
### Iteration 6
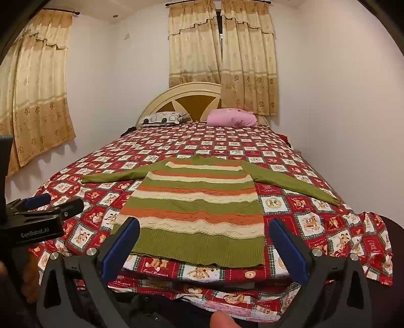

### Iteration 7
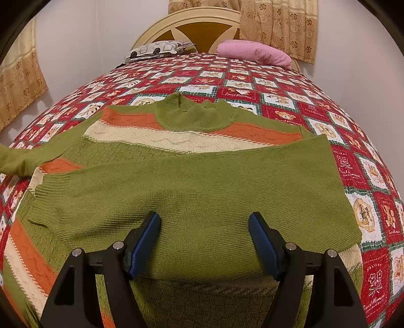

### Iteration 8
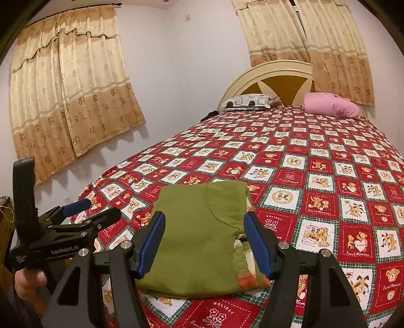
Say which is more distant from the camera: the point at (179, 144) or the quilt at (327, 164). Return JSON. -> {"estimate": "point at (179, 144)"}
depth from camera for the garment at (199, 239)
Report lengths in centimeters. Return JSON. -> {"estimate_cm": 24.1}
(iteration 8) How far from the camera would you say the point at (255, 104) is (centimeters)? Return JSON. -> {"estimate_cm": 135.2}
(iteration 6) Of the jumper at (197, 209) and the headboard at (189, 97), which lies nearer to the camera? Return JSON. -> {"estimate": "jumper"}
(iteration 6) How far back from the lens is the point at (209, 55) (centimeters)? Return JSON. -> {"estimate_cm": 161.0}
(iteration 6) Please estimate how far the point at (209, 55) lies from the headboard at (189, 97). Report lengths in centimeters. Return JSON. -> {"estimate_cm": 67.1}
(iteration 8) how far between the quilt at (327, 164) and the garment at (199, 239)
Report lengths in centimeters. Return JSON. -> {"estimate_cm": 46.1}
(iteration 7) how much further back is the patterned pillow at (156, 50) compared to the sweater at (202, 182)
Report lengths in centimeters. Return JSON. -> {"estimate_cm": 82.3}
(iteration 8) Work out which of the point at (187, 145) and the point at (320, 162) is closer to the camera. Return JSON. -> {"estimate": "point at (320, 162)"}
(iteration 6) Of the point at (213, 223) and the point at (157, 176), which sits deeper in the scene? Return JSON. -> {"estimate": "point at (157, 176)"}
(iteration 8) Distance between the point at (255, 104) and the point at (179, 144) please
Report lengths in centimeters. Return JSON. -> {"estimate_cm": 93.8}
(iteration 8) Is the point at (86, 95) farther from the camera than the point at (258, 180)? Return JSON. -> {"estimate": true}
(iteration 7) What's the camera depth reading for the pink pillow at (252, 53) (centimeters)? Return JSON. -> {"estimate_cm": 74.7}
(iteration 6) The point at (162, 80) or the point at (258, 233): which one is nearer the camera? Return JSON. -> {"estimate": "point at (258, 233)"}
